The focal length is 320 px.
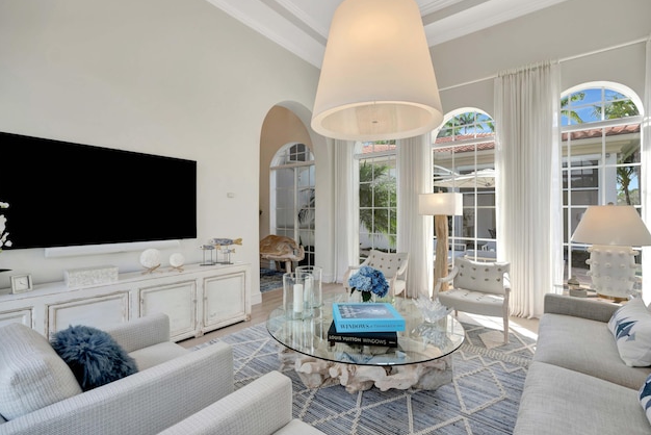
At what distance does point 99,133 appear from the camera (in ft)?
9.67

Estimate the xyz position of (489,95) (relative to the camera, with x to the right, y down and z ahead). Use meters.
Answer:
(2.24, -1.67, 4.33)

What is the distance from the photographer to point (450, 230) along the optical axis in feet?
16.0

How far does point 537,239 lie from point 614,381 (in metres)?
2.54

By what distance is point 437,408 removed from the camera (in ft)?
6.63

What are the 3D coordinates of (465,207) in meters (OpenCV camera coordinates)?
(2.07, -0.15, 4.71)

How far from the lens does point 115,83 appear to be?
304 cm

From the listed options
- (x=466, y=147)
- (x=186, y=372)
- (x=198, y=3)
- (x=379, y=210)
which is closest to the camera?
(x=186, y=372)

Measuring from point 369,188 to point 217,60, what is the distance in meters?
3.09

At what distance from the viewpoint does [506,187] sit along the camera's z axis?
13.4 ft

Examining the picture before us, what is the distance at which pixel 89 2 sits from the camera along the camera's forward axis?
2875 mm

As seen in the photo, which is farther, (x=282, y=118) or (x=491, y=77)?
(x=282, y=118)

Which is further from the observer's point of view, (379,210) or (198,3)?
(379,210)

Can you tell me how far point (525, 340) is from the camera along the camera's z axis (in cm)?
316

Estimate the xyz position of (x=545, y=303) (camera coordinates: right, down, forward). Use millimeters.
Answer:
(1798, 701, 2602)

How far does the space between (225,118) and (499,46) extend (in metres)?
3.75

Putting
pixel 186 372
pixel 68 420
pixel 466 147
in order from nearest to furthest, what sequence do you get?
1. pixel 68 420
2. pixel 186 372
3. pixel 466 147

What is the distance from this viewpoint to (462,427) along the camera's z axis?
184cm

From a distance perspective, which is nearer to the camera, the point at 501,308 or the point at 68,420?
the point at 68,420

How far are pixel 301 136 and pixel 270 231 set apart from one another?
221cm

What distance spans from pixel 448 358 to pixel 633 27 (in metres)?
4.04

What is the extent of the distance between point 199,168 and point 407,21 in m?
2.84

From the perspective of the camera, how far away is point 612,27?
138 inches
